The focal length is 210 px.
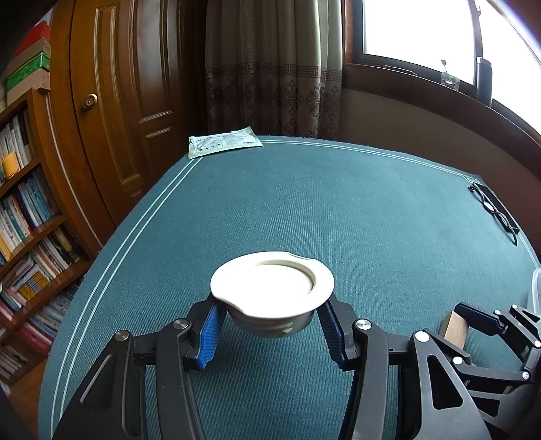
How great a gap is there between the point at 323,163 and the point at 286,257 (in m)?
0.25

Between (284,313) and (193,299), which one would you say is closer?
(284,313)

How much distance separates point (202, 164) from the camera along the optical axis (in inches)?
13.09

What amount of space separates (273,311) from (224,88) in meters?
0.93

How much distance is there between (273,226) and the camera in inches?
8.62

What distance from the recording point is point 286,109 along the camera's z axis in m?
0.71

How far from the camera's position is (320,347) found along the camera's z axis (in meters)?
0.13

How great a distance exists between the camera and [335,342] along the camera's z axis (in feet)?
0.25

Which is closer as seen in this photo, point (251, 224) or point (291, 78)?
point (251, 224)

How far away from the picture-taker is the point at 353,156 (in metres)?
0.35

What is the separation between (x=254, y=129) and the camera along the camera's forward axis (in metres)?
0.81

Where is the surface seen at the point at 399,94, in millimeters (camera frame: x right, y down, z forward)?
(451, -472, 513)

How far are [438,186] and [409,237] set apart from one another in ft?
0.67

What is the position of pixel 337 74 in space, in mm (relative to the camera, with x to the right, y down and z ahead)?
(252, -583, 597)

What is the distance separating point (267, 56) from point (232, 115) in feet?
1.01

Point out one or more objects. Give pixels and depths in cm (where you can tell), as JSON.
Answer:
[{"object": "bookshelf", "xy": [27, 203]}, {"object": "paper packet", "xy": [223, 144], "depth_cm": 38.0}, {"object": "white round flanged fitting", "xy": [272, 287], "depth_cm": 10.4}, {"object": "block", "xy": [456, 328]}, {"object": "green table mat", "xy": [304, 203], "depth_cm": 24.9}, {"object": "black case", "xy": [499, 204]}]

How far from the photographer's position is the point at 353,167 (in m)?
0.32

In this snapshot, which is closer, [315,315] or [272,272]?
[272,272]
